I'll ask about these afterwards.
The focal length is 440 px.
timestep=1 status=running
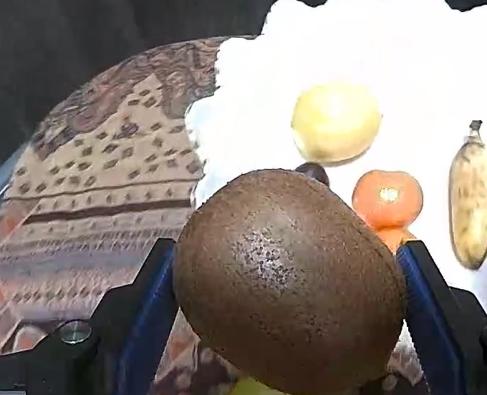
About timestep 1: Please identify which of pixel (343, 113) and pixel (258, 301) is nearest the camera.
Pixel (258, 301)
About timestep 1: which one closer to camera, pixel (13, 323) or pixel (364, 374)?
Pixel (364, 374)
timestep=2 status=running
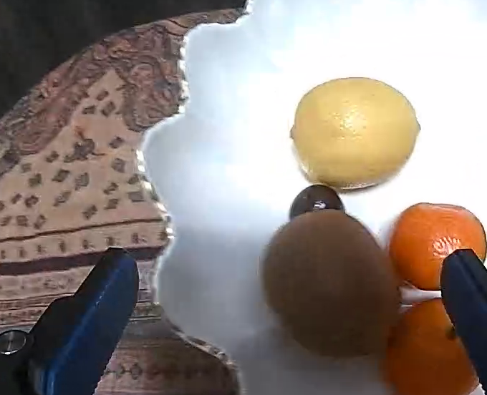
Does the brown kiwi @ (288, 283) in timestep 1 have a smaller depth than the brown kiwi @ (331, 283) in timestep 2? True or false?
True
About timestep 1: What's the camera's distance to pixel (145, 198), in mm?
About 320 millimeters
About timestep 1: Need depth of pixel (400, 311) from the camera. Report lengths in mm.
About 95 millimeters
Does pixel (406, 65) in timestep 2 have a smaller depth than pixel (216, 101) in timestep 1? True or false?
True
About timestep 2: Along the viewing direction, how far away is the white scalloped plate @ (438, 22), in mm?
About 229 millimeters
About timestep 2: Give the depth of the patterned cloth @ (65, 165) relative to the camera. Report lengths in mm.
About 268 millimeters
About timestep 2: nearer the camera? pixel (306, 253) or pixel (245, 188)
Pixel (306, 253)
